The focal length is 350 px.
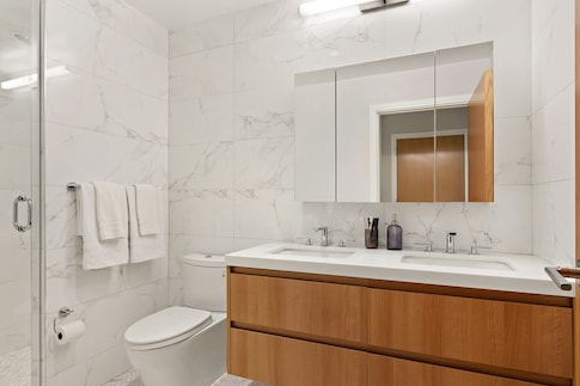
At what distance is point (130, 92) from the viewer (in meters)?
2.32

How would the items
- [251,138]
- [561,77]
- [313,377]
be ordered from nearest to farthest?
[561,77] → [313,377] → [251,138]

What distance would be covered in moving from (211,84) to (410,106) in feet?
4.53

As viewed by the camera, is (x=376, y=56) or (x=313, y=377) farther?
(x=376, y=56)

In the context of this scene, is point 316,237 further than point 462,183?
Yes

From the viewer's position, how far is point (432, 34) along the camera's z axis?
1.88 metres

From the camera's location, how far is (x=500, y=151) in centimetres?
174

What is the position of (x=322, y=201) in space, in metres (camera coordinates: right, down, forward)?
(0.19, 0.05, 2.09)

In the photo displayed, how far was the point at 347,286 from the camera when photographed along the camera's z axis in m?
1.50

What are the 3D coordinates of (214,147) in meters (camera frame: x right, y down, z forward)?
(-0.53, -0.32, 2.45)

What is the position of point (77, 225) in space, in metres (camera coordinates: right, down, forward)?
(-1.19, 0.18, 1.95)

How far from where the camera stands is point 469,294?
4.25 feet

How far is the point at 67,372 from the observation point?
73.4 inches

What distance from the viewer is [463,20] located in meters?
1.82

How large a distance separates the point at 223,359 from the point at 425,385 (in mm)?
1276

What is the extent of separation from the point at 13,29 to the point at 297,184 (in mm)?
1627

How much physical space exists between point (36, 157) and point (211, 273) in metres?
1.15

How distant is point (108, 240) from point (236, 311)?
0.89 metres

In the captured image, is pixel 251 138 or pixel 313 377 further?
pixel 251 138

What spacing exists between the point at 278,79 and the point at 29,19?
1.34 meters

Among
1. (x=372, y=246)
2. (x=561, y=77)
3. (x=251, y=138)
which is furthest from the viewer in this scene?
(x=251, y=138)

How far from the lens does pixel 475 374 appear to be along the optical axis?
4.18ft

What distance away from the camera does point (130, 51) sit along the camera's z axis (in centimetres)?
233
